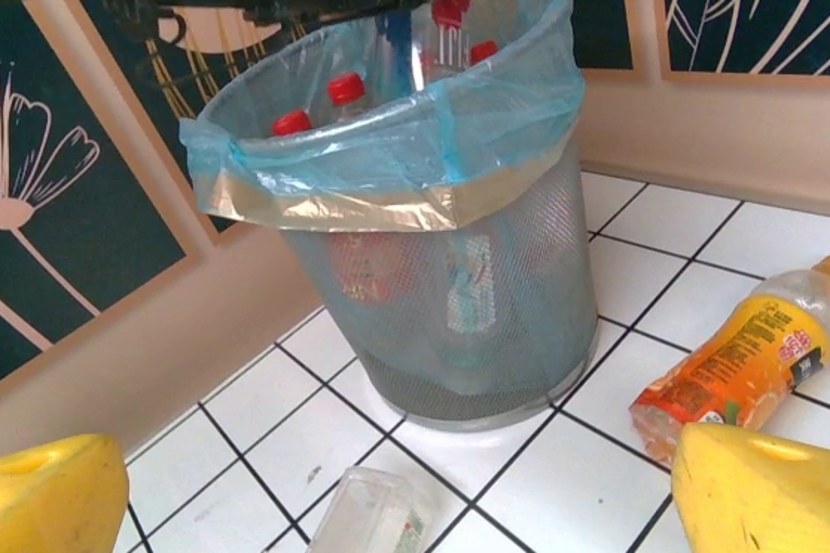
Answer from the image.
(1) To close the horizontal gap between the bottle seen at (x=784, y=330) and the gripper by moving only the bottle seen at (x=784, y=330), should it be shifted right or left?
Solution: Left.
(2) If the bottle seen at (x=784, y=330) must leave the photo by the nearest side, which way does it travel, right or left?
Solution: Right.
